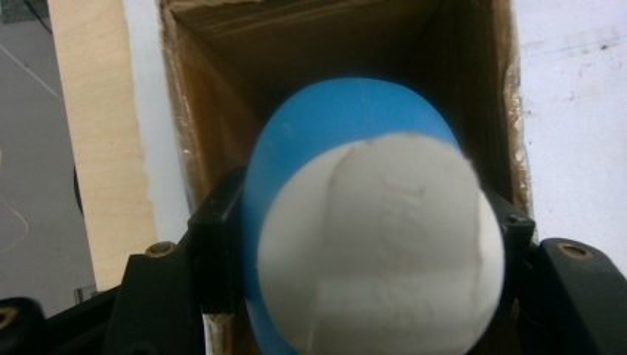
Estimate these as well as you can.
Which has the larger distance to the camera, pixel x=132, y=99 or pixel x=34, y=289?
Pixel x=34, y=289

What is the Euclidean distance between pixel x=255, y=27 and pixel x=151, y=77? Measure in cm. Round it. Say it as you would aloud.
Twenty-one centimetres

How much is the distance from pixel x=571, y=151 to pixel x=253, y=132? Measure in cm. Round it. Say it as you would aloud.
Twenty-three centimetres

I need to know which of pixel x=253, y=132 and pixel x=255, y=27 is farther from the camera.
Pixel x=253, y=132

How far is pixel x=34, y=289 located from pixel x=59, y=120? Measure in cm. Round it. Say it as you would aloud.
Fifty-nine centimetres

